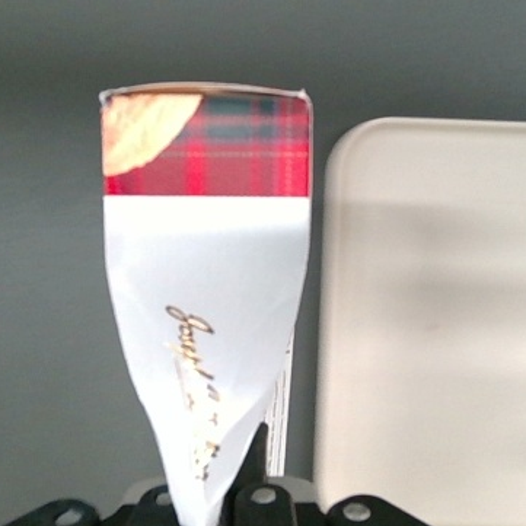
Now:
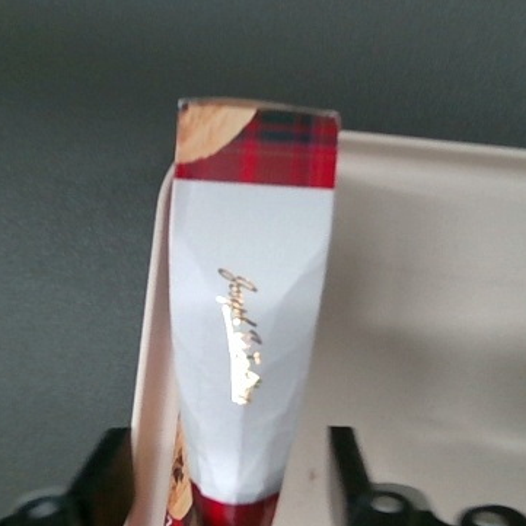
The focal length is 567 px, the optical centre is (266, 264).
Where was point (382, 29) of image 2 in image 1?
[460, 50]
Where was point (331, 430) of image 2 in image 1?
on the gripper
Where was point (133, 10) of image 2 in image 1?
[299, 46]
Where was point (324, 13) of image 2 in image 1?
[423, 42]
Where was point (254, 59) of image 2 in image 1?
[380, 74]
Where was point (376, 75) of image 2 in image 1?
[458, 80]
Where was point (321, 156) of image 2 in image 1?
moved
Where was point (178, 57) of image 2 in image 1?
[331, 76]
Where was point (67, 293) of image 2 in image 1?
hidden
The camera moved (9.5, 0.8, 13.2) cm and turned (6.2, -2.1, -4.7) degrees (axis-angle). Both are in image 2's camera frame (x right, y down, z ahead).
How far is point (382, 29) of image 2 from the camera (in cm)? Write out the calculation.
In image 1: (460, 50)
Lens distortion: small
Without the rotation = (460, 50) rotated by (-6.2, 2.1, 4.7) degrees = (491, 132)
Disparity in x = 491 - 382 = 109 px
Pixels from centre = 491 - 266 = 225 px
Depth = (focal length * move right - pixels from centre * move ahead) / disparity = (567 * 9.5 - 225 * 13.2) / 109 = (5386.5 - 2970) / 109 = 2416.5 / 109 = 22.2 cm
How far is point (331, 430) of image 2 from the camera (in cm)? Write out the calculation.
In image 1: it moves with the camera, so can't triangulate
Depth by eye ≈ 15.0 cm
